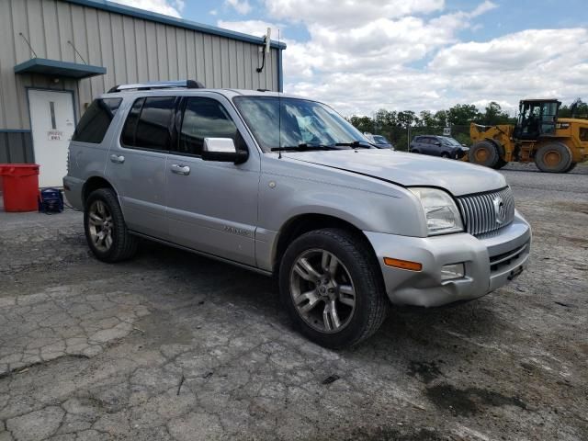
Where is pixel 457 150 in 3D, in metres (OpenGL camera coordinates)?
(8.66, 3.71, -24.86)

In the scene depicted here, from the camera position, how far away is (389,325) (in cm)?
371

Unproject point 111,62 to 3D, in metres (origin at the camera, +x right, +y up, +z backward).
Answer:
(-4.38, 3.80, -11.29)

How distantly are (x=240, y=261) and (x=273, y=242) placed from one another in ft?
1.49

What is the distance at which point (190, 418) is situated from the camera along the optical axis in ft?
8.06

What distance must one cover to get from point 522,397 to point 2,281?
457 cm

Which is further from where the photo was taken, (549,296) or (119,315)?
(549,296)

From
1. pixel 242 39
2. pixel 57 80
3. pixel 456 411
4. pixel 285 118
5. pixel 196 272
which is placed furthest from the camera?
pixel 242 39

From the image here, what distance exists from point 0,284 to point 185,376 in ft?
8.88

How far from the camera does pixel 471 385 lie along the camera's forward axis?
2.87 m

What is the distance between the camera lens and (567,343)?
3.46 m

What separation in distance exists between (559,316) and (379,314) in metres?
1.91

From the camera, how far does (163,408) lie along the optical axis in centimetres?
253

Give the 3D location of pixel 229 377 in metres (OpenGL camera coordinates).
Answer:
(-0.39, -0.95, -2.87)

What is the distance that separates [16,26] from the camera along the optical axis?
384 inches

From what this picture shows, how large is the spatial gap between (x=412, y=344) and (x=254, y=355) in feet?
3.78

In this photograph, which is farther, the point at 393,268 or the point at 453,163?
the point at 453,163

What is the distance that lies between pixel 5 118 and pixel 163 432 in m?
9.83

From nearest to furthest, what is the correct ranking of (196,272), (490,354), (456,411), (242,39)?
(456,411) < (490,354) < (196,272) < (242,39)

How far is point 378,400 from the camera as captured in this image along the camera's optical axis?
2688mm

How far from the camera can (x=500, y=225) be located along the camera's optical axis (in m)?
3.44

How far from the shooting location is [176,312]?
12.6 ft

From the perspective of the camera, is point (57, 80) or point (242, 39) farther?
point (242, 39)
